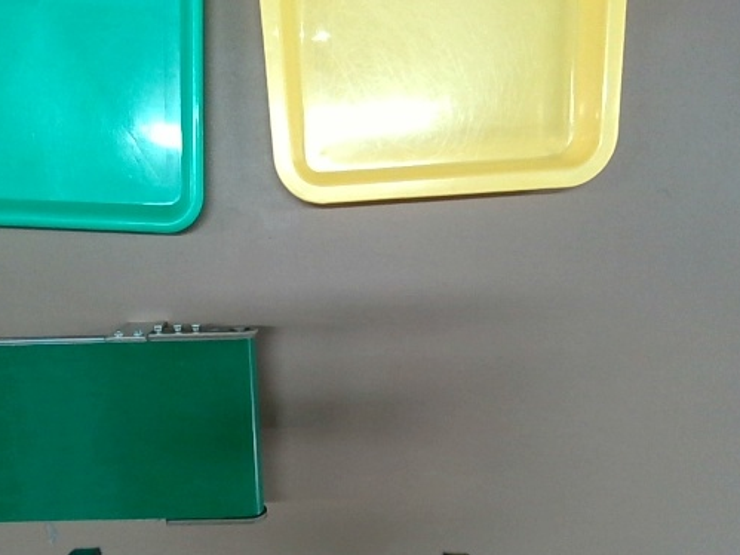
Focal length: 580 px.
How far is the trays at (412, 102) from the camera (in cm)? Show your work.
Actual span ≈ 26.8 cm
Edges: (269, 102), (619, 102)
Span in the image = 619 - 269 = 350 px
Depth = focal length · actual span / span in the image = 580 · 26.8 / 350 = 44.4 cm
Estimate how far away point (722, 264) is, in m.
0.489
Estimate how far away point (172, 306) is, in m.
0.498
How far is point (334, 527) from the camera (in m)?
0.552
